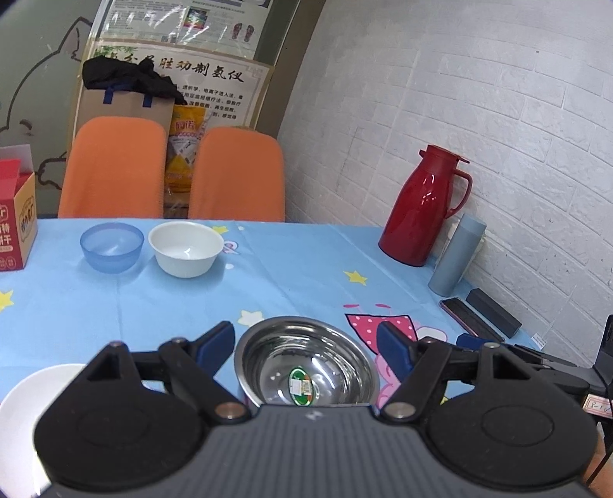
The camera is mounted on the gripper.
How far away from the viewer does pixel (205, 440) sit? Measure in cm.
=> 4.8
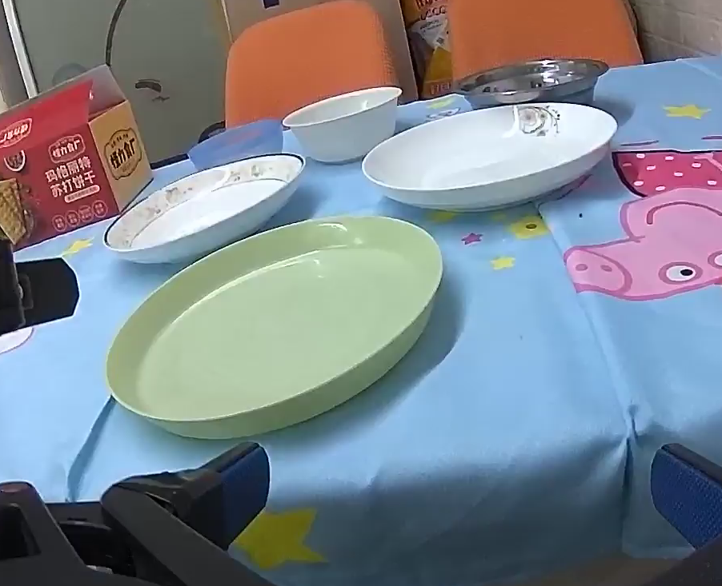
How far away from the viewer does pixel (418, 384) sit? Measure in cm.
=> 23.3
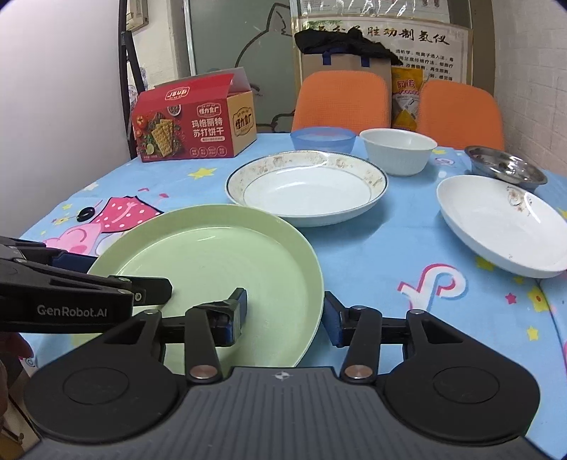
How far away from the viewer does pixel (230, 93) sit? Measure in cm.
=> 46.1
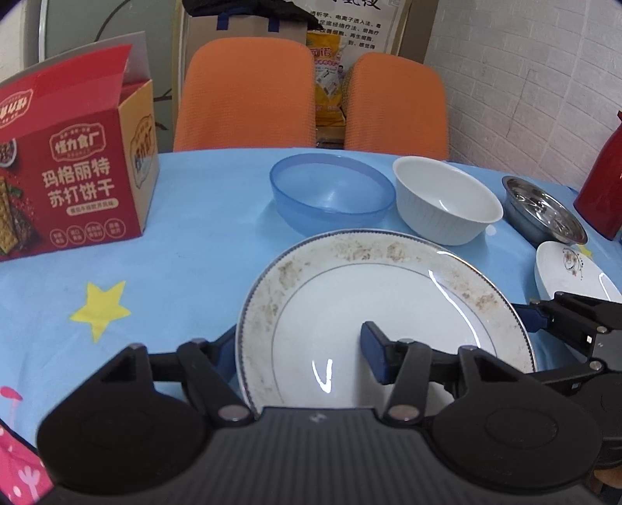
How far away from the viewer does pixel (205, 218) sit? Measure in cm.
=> 22.7
